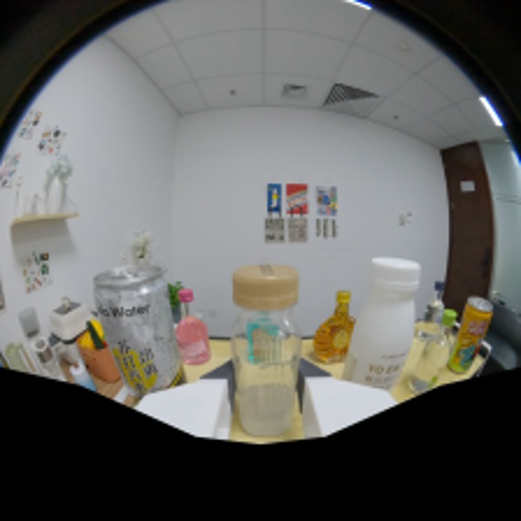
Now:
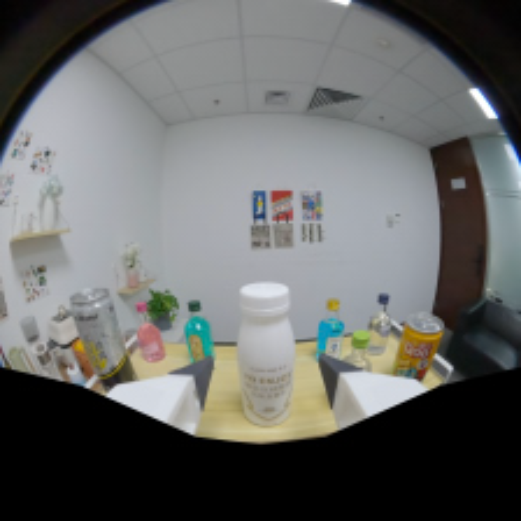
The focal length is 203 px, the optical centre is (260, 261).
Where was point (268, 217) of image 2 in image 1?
[283, 210]
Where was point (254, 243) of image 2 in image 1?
[268, 236]
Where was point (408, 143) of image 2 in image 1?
[420, 143]
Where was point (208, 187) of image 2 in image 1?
[221, 177]
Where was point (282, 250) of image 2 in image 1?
[296, 244]
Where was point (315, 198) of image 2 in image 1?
[330, 194]
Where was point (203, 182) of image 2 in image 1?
[217, 173]
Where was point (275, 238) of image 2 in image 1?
[289, 232]
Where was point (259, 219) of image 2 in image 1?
[273, 212]
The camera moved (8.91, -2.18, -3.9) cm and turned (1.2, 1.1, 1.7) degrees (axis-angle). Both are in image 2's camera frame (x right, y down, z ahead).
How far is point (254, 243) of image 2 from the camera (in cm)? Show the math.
Same point in image 1: (268, 236)
Lens distortion: small
With the camera's turn undone = (268, 236) rotated by (-1.2, -1.1, -1.7) degrees = (263, 240)
Parallax in x = 263 - 254 = 9 px, too small to triangulate
Estimated depth ~ 195.9 cm
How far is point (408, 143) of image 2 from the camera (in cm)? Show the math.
Same point in image 1: (420, 143)
Lens distortion: too large to triangulate
Estimated depth ~ 179.5 cm
